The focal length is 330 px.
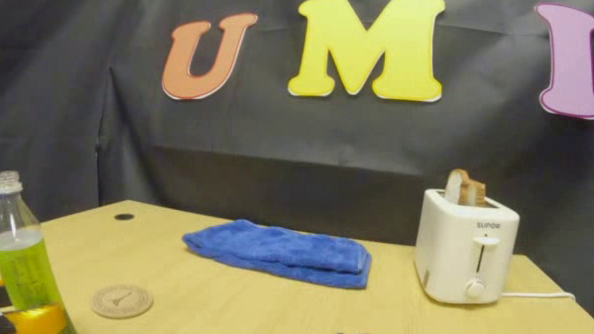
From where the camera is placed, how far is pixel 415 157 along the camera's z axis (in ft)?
2.10

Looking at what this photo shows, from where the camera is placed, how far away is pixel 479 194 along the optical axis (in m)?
0.46

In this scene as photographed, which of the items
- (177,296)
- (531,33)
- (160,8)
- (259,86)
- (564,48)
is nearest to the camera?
(177,296)

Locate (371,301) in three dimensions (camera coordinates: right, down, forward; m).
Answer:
(0.107, 0.232, 0.430)

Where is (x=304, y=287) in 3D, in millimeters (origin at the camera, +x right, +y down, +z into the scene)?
(7, 219, 474)

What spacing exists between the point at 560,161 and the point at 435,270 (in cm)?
40.5

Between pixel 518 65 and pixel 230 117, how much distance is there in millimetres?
709

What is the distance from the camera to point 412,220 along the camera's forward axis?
2.156ft

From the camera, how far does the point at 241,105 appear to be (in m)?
0.81

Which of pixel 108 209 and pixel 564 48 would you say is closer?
pixel 564 48

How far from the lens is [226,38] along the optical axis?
0.85 m

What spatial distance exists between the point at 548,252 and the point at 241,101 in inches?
34.31

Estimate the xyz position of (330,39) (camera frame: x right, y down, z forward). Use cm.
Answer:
(6.8, -35.8, 71.7)

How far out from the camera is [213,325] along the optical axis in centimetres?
34.3

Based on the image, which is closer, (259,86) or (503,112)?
(503,112)

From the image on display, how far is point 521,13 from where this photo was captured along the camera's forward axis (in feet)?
1.65

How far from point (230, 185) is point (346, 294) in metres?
0.49

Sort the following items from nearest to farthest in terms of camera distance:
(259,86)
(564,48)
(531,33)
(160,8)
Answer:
(564,48), (531,33), (259,86), (160,8)

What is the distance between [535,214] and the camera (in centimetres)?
53.8

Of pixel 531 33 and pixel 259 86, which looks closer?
pixel 531 33

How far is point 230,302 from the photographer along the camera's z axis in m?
0.41

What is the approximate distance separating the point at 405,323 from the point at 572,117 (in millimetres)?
577

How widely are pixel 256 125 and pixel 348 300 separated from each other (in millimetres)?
532
